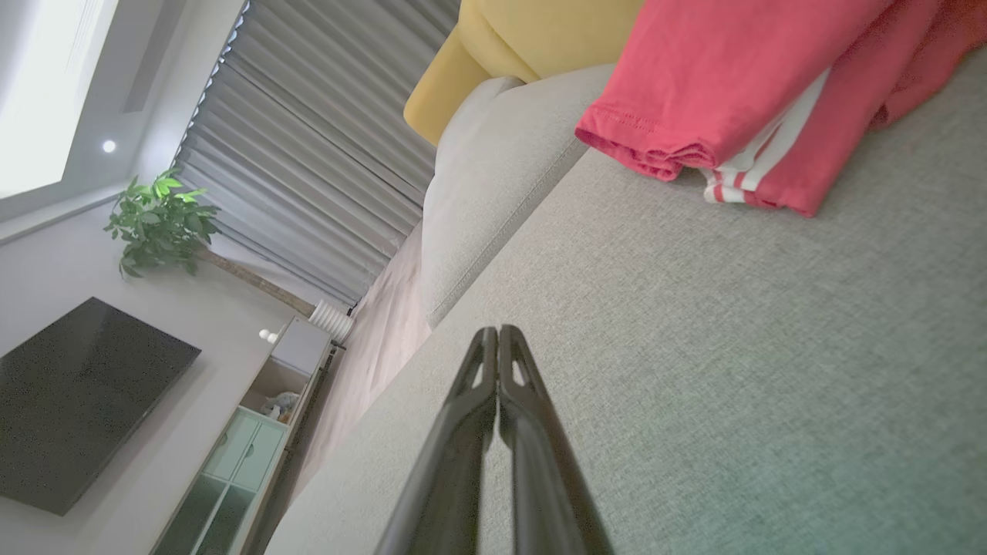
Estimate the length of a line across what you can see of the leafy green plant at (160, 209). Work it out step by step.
True size ≈ 70.9 cm
Edge pixels: (159, 174), (163, 266)
Apparent size = √((163 − 159)² + (266 − 174)²) = 92 px
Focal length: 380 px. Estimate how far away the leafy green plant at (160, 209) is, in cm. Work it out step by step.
Depth = focal length × true size / apparent size = 380 × 70.9 / 92 = 292.8 cm
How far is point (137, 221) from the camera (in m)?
2.629
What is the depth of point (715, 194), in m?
0.179
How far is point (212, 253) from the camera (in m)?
3.059
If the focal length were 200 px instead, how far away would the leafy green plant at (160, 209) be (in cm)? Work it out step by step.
Depth = focal length × true size / apparent size = 200 × 70.9 / 92 = 154.1 cm
